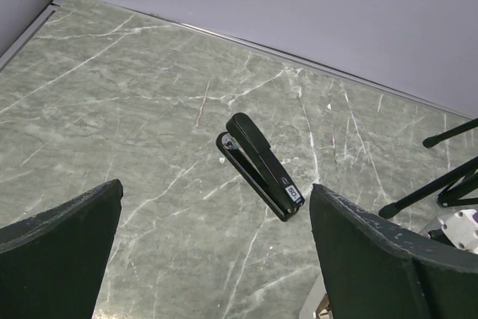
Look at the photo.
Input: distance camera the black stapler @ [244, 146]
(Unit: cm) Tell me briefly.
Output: The distance between the lens and the black stapler @ [244, 146] is 43.5 centimetres.
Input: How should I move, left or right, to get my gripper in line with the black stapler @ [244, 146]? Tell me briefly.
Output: Relative to the end effector, the black stapler @ [244, 146] falls on the right.
